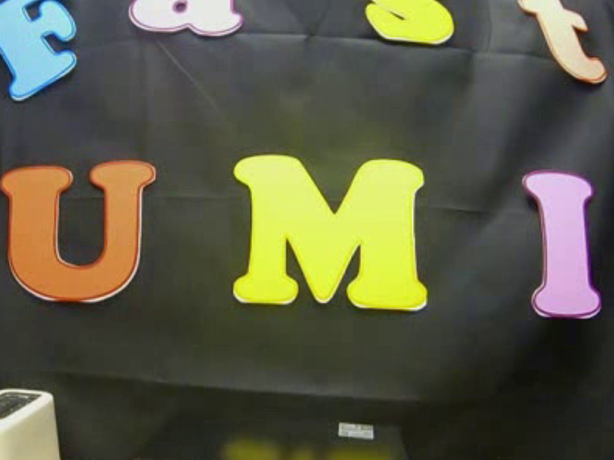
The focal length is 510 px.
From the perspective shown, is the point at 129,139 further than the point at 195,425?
Yes

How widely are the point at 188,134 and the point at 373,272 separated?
419 millimetres

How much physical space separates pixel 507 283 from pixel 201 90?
0.66 m

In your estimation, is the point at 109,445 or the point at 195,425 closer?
the point at 195,425

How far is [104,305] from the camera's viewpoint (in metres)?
0.82

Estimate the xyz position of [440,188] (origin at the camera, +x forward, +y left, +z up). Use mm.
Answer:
(870, -243, 91)

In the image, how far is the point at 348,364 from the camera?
0.81m

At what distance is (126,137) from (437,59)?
63.1 cm

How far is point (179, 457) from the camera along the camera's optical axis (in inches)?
17.86

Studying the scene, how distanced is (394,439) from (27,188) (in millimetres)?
781

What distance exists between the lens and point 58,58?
2.866ft

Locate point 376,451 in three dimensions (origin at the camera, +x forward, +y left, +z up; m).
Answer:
(0.529, -0.100, -0.277)

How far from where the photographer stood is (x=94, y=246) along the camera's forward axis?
82.5 centimetres

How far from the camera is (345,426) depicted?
23.90 inches

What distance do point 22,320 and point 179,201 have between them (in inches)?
15.41

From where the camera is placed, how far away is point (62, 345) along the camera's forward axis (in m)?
0.80

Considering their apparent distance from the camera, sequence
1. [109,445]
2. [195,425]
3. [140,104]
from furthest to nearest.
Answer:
[140,104], [109,445], [195,425]

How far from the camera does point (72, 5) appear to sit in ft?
2.98

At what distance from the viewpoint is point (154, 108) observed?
88.0cm

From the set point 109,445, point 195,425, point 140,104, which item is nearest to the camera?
point 195,425

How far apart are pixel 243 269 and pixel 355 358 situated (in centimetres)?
25.3

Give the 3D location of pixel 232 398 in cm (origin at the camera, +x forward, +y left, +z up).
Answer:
(79.3, 11.8, -32.2)

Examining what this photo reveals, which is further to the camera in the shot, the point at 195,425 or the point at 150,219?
the point at 150,219
